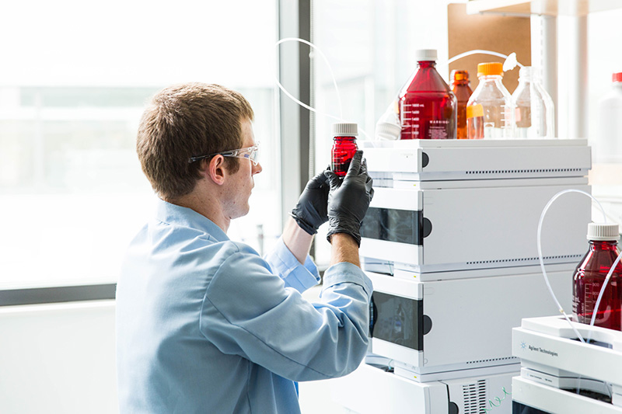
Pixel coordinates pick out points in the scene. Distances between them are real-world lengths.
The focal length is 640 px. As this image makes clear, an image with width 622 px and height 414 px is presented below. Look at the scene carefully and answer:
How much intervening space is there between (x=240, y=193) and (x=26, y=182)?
114 centimetres

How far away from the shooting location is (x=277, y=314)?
0.97 metres

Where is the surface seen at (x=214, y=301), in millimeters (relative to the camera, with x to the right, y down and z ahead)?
(-144, 141, 953)

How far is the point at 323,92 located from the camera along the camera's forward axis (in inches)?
89.3

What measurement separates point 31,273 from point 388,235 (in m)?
1.24

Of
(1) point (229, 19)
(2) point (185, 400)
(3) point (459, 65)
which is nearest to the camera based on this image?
(2) point (185, 400)

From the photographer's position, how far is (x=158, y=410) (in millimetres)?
1002

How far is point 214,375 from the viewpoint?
98 cm

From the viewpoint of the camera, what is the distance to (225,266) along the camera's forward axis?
37.9 inches

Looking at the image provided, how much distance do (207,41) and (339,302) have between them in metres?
1.35

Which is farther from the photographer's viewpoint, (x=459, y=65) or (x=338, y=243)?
(x=459, y=65)

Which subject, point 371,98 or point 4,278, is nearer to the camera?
point 4,278

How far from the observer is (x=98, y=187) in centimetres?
207

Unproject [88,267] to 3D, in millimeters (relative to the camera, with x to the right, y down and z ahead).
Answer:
(-719, 196, 2070)

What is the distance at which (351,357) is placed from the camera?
1040 mm

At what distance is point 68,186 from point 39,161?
0.11 m

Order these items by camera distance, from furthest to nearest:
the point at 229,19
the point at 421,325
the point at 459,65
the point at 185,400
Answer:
the point at 229,19, the point at 459,65, the point at 421,325, the point at 185,400

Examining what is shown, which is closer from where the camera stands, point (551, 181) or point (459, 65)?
point (551, 181)

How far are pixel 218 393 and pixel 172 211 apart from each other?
1.02ft

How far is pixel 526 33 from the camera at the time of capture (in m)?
1.81

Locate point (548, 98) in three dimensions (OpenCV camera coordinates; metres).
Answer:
(0.56, -0.26, 1.52)

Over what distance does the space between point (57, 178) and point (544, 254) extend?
1.47 m

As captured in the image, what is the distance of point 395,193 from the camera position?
1.31 metres
